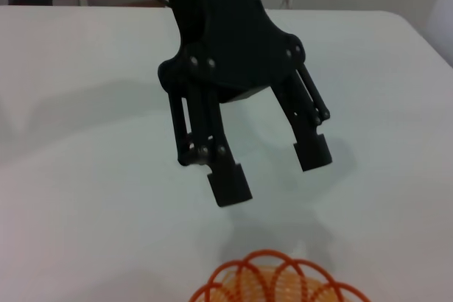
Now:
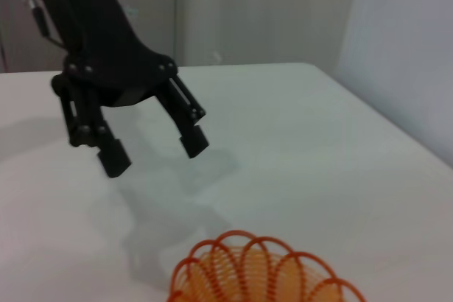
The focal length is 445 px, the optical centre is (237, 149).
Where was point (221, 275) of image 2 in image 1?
[247, 297]
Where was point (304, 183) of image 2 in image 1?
[363, 178]
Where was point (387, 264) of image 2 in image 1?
[448, 297]
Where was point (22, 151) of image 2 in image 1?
[58, 110]
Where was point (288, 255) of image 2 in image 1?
[327, 285]
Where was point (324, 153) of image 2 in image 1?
[393, 140]
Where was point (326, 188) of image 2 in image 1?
[389, 187]
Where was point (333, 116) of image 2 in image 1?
[412, 90]
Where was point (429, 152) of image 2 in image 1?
out of view
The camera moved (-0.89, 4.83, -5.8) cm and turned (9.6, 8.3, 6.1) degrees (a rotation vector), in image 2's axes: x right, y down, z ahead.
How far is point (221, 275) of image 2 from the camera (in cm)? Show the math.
Match in image 1: (247, 297)
Lens distortion: small
With the camera's turn undone = (247, 297) rotated by (-9.6, -8.3, -6.1) degrees = (202, 388)
Shift in y = 388 − 275 = 113 px
Pixels from centre = 388 − 149 = 239 px
Depth = (focal length × move down − pixels from centre × move ahead) ÷ shift = (445 × 4.83 − 239 × (-5.8)) ÷ 113 = (2149.35 − (-1386.2)) ÷ 113 = 3535.55 ÷ 113 = 31.3 cm
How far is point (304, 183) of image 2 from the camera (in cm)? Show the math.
Match in image 1: (363, 178)
Lens distortion: small
With the camera's turn undone = (363, 178) rotated by (-9.6, -8.3, -6.1) degrees = (304, 242)
Shift in y = 242 − 183 = 59 px
Pixels from centre = 242 − 149 = 93 px
Depth = (focal length × move down − pixels from centre × move ahead) ÷ shift = (445 × 4.83 − 93 × (-5.8)) ÷ 59 = (2149.35 − (-539.4)) ÷ 59 = 2688.75 ÷ 59 = 45.6 cm
